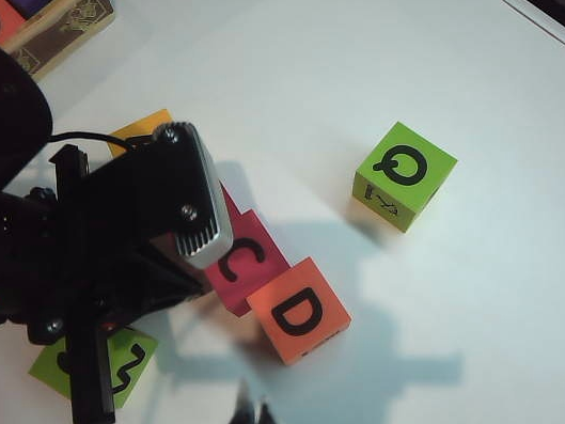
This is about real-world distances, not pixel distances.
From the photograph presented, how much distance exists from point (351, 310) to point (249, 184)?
0.130 metres

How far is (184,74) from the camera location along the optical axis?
1.435 feet

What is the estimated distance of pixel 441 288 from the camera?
14.13 inches

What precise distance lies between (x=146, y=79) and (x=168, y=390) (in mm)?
263

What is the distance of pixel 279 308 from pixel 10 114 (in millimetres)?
191

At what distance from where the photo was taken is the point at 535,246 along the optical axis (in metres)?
0.364

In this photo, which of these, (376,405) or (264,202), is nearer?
(376,405)

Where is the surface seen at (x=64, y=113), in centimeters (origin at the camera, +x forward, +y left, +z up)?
(43.3, 18.8, 8.5)

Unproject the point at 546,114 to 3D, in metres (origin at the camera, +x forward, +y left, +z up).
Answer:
(0.398, -0.218, 0.080)

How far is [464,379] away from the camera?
0.337 m

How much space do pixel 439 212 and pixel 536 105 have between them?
127 mm

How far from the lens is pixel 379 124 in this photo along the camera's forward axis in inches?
16.01

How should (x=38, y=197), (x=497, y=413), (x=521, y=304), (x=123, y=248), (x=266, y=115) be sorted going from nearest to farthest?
1. (x=123, y=248)
2. (x=38, y=197)
3. (x=497, y=413)
4. (x=521, y=304)
5. (x=266, y=115)

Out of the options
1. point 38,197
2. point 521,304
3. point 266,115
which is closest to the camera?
point 38,197

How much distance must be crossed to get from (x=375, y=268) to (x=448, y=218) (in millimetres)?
70

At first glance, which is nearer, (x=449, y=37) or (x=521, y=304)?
(x=521, y=304)

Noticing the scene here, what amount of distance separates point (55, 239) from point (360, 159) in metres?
0.242

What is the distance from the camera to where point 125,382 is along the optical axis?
33.6 cm

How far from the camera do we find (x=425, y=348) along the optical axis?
13.62 inches

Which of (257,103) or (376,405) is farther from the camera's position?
(257,103)

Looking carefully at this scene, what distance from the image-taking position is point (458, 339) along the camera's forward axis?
346mm

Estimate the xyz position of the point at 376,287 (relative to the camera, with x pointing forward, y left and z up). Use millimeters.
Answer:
(363, -71, -57)

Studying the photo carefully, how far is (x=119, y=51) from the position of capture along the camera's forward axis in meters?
0.450
